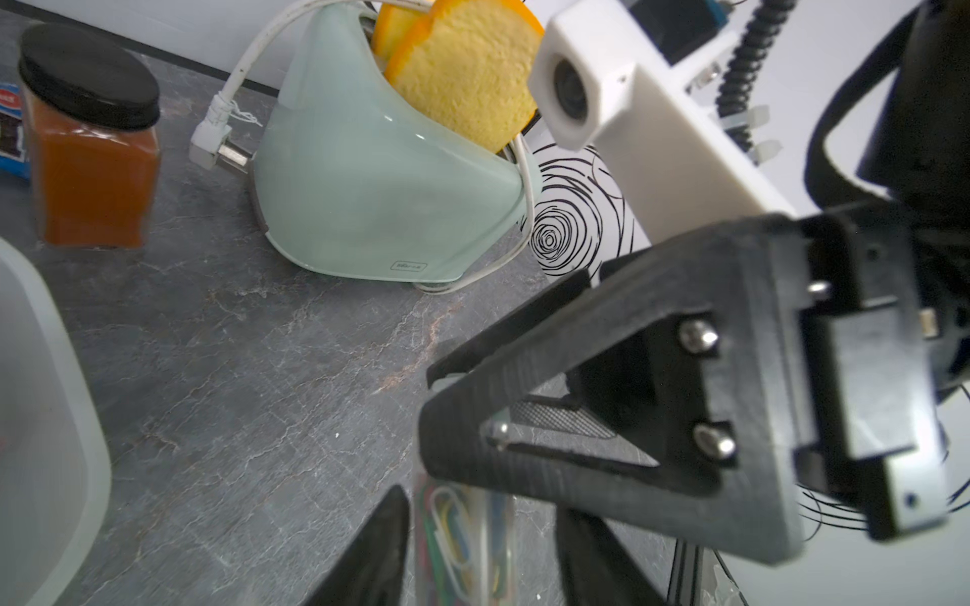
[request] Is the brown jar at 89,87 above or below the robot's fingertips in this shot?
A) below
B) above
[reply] B
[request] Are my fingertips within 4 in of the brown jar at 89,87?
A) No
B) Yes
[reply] A
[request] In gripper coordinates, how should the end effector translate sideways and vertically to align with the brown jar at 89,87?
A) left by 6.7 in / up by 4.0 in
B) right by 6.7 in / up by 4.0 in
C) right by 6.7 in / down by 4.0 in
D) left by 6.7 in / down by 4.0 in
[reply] A
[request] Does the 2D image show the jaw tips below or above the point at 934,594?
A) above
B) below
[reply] A
